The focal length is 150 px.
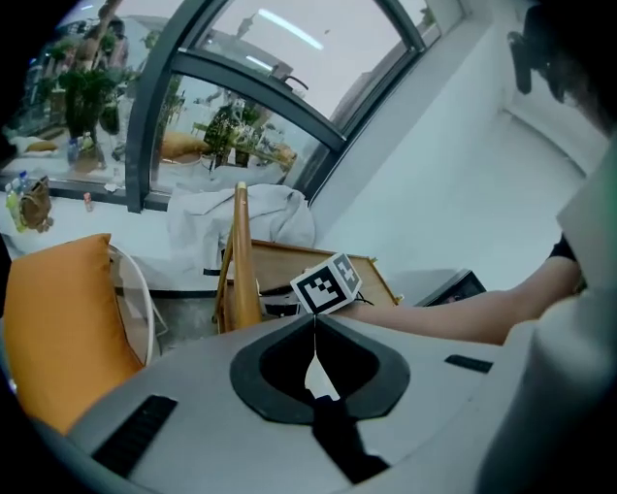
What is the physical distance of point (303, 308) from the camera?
0.202 meters

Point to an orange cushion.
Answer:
[56,329]

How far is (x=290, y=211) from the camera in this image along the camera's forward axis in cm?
69.9

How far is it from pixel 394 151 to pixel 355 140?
239mm

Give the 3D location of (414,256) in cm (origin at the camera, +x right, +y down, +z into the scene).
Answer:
(104.1, 9.8, 124.8)

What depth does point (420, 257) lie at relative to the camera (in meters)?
1.209

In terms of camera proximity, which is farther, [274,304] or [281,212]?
[281,212]

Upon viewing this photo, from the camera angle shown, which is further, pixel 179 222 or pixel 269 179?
pixel 269 179

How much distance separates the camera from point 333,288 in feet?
0.611

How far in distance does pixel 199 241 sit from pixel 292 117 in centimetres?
64.4

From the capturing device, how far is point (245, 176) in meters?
0.804

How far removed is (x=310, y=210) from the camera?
35.03 inches

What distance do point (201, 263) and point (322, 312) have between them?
540 millimetres

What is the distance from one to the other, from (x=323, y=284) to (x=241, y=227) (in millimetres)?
151

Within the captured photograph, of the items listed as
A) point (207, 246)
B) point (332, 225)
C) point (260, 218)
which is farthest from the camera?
point (332, 225)

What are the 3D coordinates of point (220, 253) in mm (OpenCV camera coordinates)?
(-377, 30, 578)

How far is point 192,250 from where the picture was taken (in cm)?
50.6

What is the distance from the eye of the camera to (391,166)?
1.856ft
